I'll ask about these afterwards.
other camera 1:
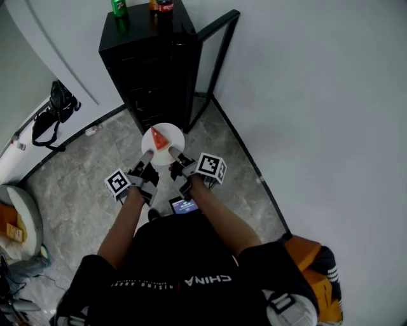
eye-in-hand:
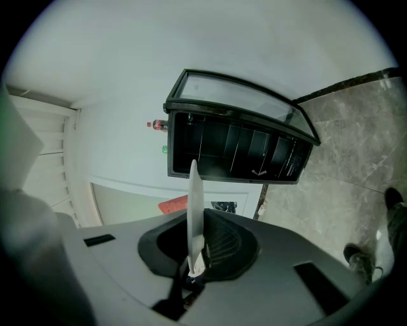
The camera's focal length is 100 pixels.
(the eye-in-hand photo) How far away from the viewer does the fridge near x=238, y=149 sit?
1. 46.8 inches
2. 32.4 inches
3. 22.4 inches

2. 32.4 inches

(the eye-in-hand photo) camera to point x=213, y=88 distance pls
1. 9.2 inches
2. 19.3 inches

2. 19.3 inches

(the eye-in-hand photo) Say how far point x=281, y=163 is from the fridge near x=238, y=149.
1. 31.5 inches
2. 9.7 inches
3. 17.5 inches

3. 17.5 inches

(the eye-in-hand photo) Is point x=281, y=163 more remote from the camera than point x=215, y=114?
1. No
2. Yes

2. Yes

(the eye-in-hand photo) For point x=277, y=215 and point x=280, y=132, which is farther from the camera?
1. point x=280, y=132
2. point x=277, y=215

2. point x=277, y=215

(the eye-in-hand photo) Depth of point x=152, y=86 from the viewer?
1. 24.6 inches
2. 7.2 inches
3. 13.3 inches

1. 24.6 inches

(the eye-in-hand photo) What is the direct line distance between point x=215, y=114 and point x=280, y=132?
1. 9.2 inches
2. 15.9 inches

2. 15.9 inches

